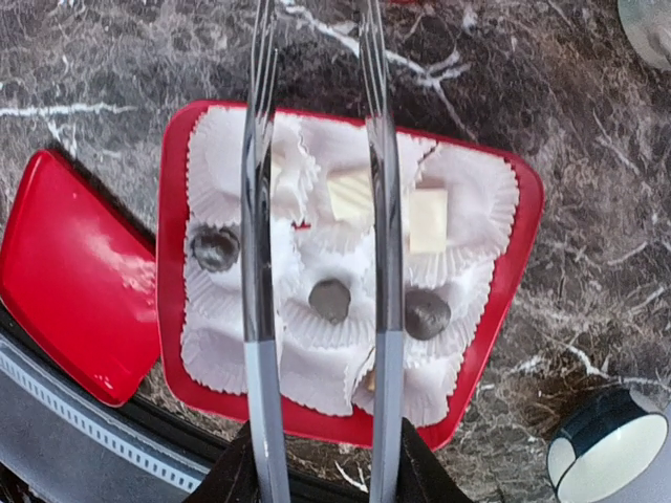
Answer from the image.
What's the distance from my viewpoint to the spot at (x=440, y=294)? About 20.4 centimeters
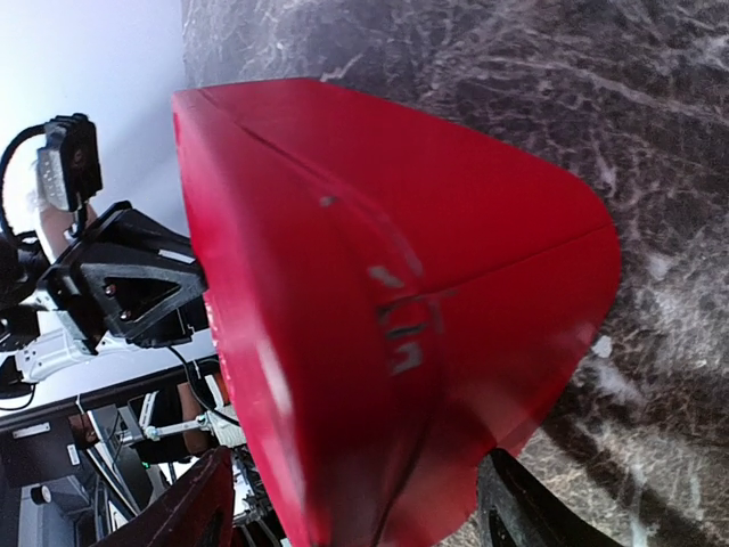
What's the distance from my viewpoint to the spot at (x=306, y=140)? About 8.7 centimeters
